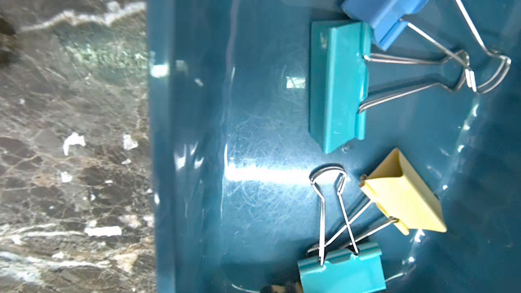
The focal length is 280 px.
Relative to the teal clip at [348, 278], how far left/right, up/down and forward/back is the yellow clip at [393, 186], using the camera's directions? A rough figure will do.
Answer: right by 2 cm, up by 6 cm and back by 2 cm
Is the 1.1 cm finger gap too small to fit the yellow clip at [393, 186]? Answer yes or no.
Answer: yes
